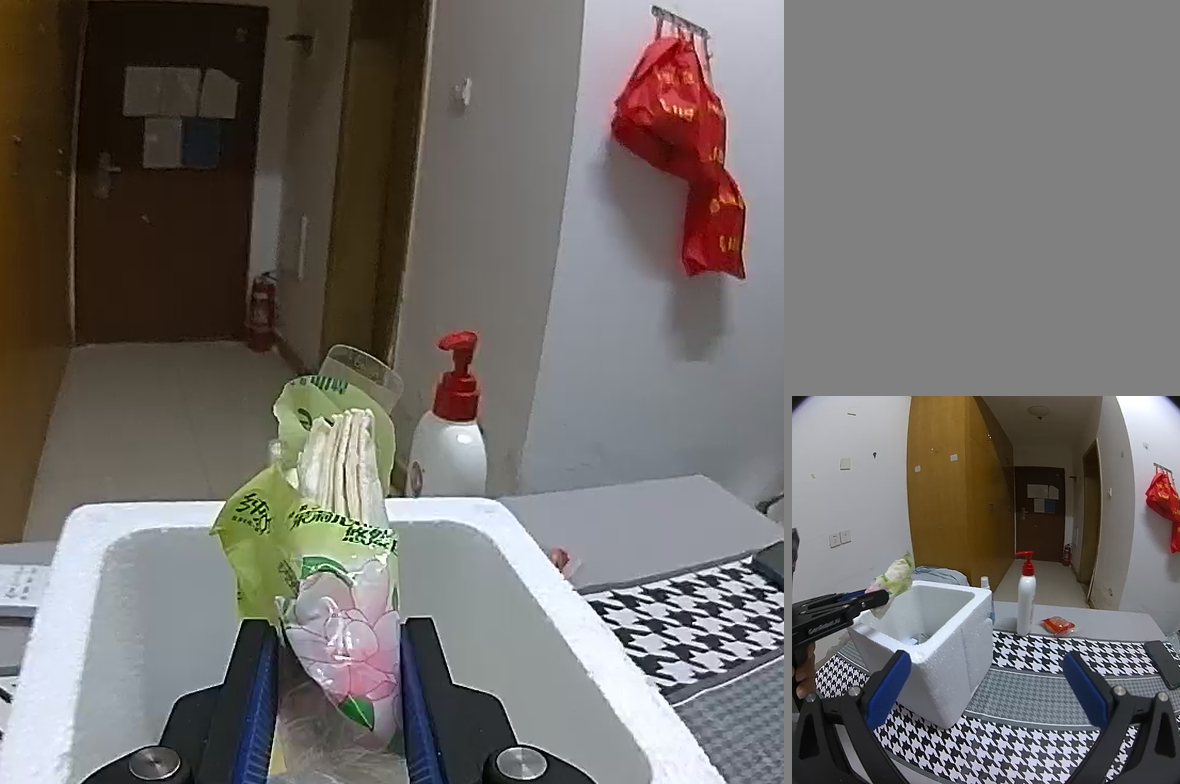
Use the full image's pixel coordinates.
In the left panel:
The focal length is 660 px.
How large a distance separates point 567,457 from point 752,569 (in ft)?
3.633

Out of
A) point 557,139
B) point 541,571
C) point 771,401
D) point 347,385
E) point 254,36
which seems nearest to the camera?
point 347,385

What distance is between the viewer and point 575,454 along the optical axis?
1.669 m

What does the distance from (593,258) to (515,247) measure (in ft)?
0.691

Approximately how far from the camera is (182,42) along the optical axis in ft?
10.675

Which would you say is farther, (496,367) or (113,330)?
(113,330)

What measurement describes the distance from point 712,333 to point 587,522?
4.491ft

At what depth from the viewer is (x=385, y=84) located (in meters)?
2.618

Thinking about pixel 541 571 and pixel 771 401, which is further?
pixel 771 401

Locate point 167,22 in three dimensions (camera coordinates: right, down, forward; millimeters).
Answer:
(-1211, -2164, 3182)

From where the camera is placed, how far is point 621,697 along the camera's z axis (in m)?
0.163

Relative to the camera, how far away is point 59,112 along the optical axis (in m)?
2.544

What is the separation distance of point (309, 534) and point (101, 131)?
3842 millimetres

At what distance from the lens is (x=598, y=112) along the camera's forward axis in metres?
1.375

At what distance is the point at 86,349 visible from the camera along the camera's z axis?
11.509 ft

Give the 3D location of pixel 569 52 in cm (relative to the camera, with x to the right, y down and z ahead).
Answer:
(42.4, -79.9, 135.0)

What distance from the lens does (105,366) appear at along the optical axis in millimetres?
3283
